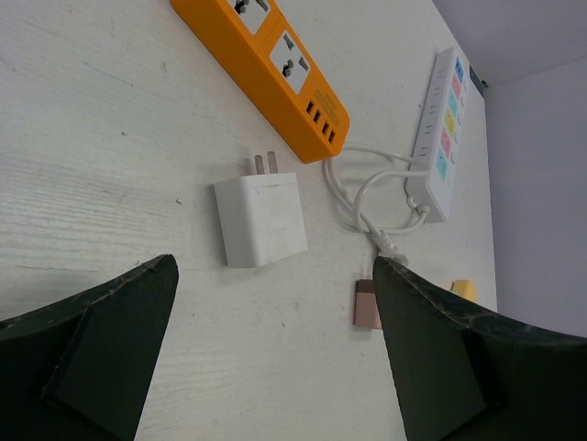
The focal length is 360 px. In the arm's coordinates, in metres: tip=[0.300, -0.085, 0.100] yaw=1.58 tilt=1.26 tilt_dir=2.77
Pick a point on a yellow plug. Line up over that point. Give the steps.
Yellow plug: pixel (248, 34)
Where the gripper would land: (165, 273)
Error right in the image ≈ 0.023 m
Error up in the image ≈ 0.148 m
Image right, in the arm's axes = (cos(yaw), sin(yaw)) = (cos(1.58), sin(1.58)) = (-0.009, 1.000)
Image up, in the arm's axes = (-sin(yaw), cos(yaw)) = (-1.000, -0.009)
Move = error right · image right + error up · image up = 0.023 · (-0.009, 1.000) + 0.148 · (-1.000, -0.009) = (-0.148, 0.022) m
New position = tip + move = (0.300, -0.085) + (-0.148, 0.022) = (0.152, -0.063) m
Length of the move = √((-0.148)² + 0.022²) = 0.150 m
Lined up already (within 0.02 m)? 0.150 ≥ 0.02, so no
